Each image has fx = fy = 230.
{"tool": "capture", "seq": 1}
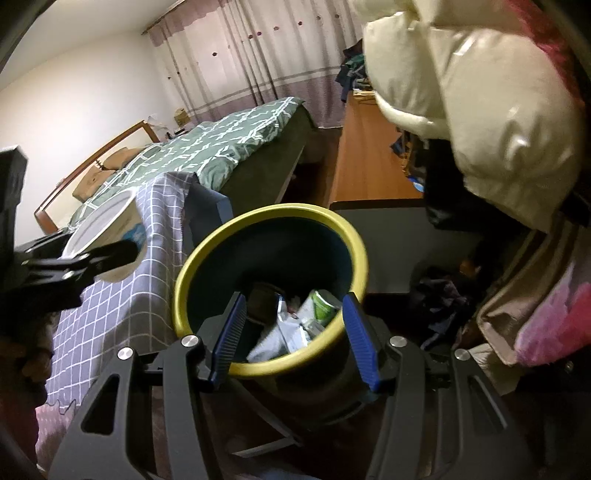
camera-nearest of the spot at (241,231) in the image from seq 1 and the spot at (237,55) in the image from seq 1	The spot at (241,231) in the image from seq 1.
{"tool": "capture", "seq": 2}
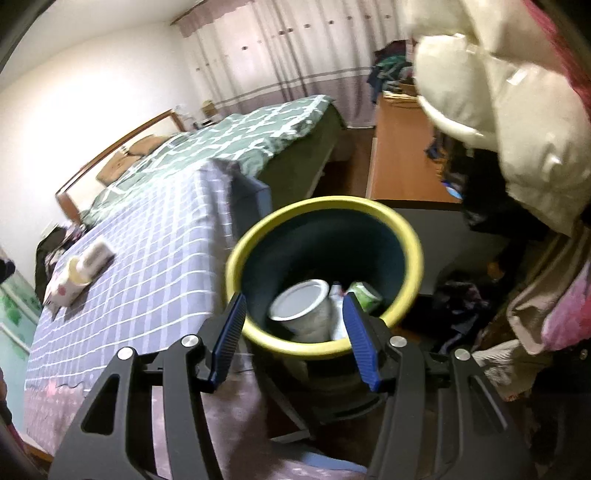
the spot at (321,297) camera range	0.311 meters.
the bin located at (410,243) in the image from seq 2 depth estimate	0.228 meters.
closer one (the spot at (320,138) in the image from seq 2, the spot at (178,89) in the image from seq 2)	The spot at (320,138) in the image from seq 2.
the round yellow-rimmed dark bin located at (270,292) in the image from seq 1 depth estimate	0.371 meters.
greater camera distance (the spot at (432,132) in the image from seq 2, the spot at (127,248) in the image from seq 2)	The spot at (432,132) in the image from seq 2.
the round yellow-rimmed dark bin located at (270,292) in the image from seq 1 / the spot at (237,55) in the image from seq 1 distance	3.002 meters.
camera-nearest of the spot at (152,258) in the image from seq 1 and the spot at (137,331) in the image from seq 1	The spot at (137,331) in the image from seq 1.
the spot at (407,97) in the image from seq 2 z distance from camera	1.164 meters.
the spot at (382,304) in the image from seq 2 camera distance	0.334 meters.
